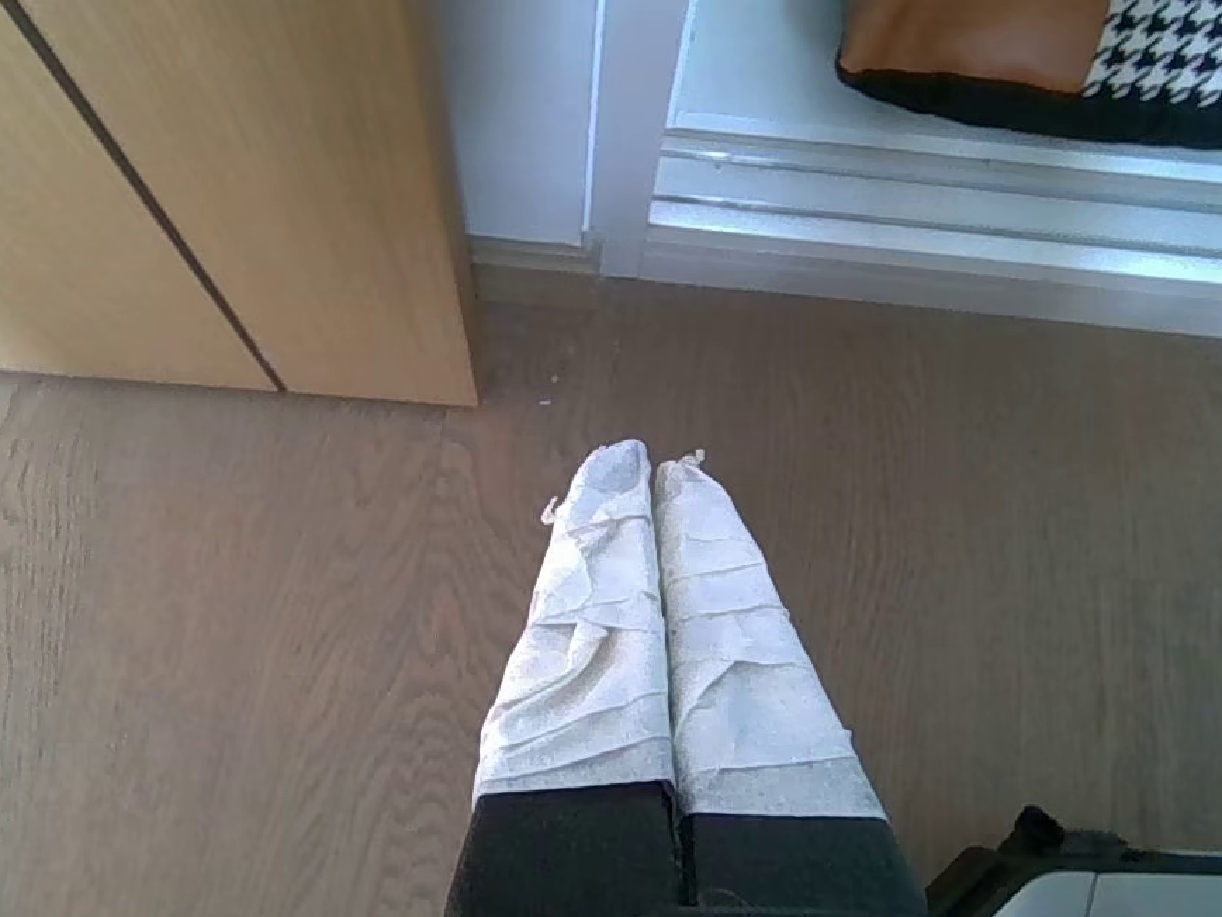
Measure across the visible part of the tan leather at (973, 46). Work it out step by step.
True span ~ 18.4 cm
Edge pixels: (843, 46), (1097, 46)
Span in pixels = 1097 - 843 = 254 px
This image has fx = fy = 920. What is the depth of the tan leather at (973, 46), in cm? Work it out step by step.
Depth = focal length * true span / span in pixels = 920 * 18.4 / 254 = 66.6 cm
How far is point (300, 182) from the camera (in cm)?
46.2
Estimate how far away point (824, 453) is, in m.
0.76
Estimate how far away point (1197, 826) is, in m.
0.69
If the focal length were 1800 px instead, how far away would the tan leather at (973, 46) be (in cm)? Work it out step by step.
Depth = focal length * true span / span in pixels = 1800 * 18.4 / 254 = 130.4 cm
